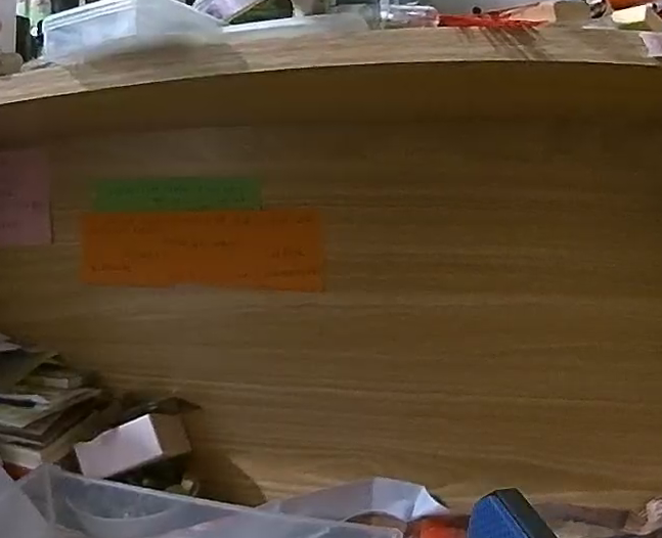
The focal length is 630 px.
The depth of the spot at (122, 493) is 39.5 cm.
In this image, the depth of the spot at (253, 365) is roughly 50.4 cm.
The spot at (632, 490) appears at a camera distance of 47.1 cm.
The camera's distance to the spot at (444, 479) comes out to 49.4 cm.
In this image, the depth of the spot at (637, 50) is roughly 23.4 cm.
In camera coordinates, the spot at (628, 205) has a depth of 44.6 cm.
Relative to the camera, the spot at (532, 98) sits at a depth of 34.9 cm.
